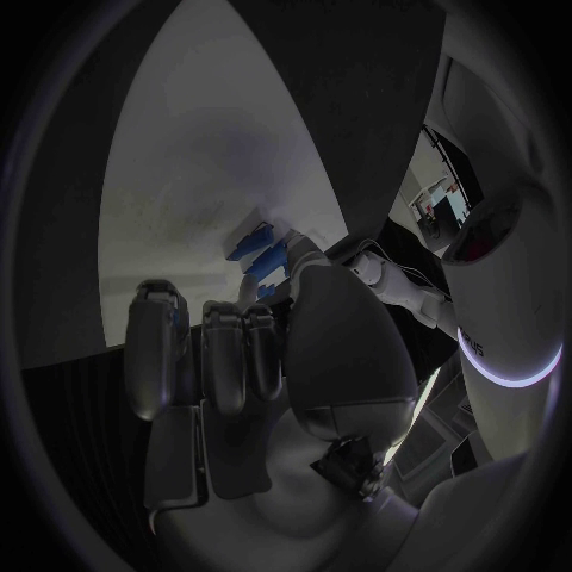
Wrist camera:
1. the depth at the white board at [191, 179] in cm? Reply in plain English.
As far as I can tell, the white board at [191, 179] is 8.3 cm from the camera.
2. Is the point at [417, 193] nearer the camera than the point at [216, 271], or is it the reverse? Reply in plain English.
Of the point at [417, 193] and the point at [216, 271], the lower depth value goes to the point at [216, 271].
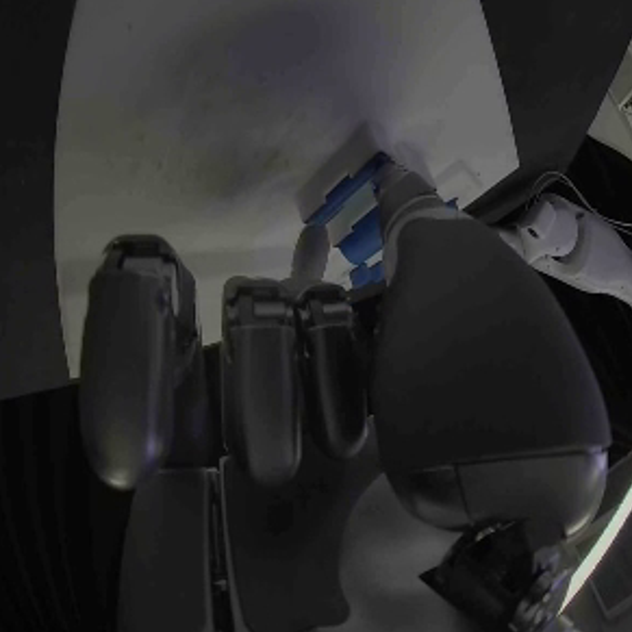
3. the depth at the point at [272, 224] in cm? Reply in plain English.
As far as I can tell, the point at [272, 224] is 16.5 cm from the camera.
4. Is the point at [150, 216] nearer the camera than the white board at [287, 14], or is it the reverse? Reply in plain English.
Of the point at [150, 216] and the white board at [287, 14], the lower depth value goes to the white board at [287, 14].
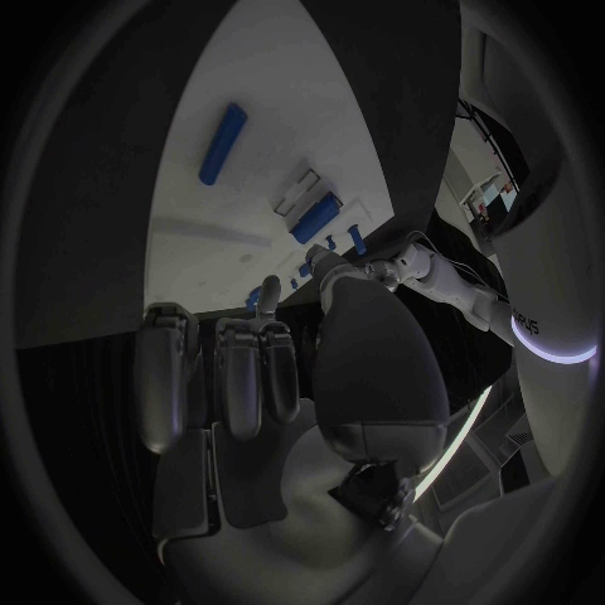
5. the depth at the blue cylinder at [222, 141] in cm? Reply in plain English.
As far as I can tell, the blue cylinder at [222, 141] is 8.8 cm from the camera.
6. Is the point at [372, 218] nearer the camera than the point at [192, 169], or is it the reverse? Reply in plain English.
Of the point at [372, 218] and the point at [192, 169], the lower depth value goes to the point at [192, 169].
